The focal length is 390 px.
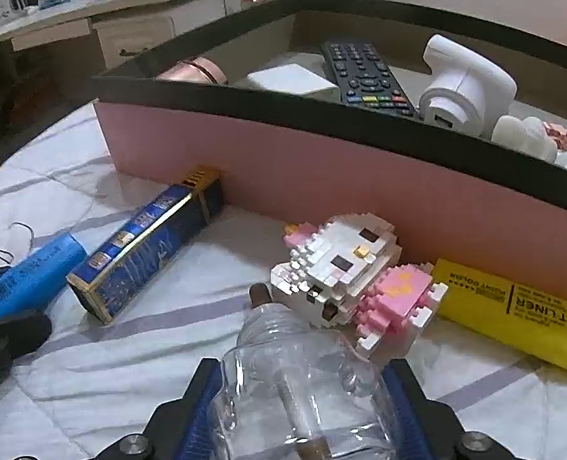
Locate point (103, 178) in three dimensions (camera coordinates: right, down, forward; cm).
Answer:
(-10.0, -3.0, 20.1)

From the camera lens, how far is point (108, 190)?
19.3 cm

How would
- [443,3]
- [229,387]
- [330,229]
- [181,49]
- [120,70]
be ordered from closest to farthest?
[229,387]
[330,229]
[120,70]
[181,49]
[443,3]

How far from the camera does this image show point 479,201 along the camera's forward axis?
11.4 centimetres

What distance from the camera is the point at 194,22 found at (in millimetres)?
953

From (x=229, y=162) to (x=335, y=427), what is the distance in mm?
112

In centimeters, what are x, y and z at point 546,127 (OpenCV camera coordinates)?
(14.3, -6.1, 17.7)

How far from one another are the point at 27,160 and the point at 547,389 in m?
0.32

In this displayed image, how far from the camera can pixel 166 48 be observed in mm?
212

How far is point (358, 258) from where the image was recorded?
0.392 feet

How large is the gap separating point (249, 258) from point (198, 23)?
1.03 meters

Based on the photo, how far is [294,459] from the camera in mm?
82

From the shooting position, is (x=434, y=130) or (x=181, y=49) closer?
(x=434, y=130)

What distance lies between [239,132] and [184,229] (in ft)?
0.15

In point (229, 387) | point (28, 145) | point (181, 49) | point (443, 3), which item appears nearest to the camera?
point (229, 387)

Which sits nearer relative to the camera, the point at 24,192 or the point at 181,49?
the point at 24,192

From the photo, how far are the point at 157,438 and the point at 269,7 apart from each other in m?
0.31

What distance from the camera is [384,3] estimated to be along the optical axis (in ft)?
0.93

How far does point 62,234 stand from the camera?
0.557 feet

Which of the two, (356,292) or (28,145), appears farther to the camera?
(28,145)

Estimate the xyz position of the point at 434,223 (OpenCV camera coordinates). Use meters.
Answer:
(0.052, -0.003, 0.129)

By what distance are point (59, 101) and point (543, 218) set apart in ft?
8.26

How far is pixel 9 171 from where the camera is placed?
0.745ft
